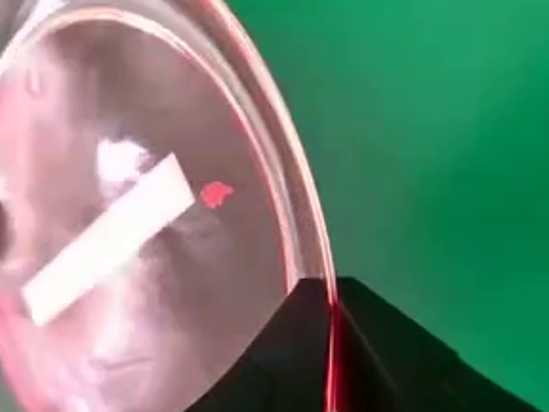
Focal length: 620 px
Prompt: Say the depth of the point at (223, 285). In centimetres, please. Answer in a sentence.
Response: From the lens, the point at (223, 285) is about 13.9 cm away.

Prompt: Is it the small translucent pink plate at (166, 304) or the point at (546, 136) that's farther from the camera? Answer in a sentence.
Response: When the small translucent pink plate at (166, 304) and the point at (546, 136) are compared by camera distance, the farther is the small translucent pink plate at (166, 304).

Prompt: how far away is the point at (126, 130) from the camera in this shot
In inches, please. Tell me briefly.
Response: The point at (126, 130) sits 5.7 in from the camera.

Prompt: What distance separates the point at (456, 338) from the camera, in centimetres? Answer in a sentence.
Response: The point at (456, 338) lies at roughly 12.9 cm from the camera.

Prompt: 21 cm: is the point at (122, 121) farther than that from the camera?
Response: no

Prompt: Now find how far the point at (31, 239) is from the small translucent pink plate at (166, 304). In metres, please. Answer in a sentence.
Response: The small translucent pink plate at (166, 304) and the point at (31, 239) sit about 0.045 m from each other.

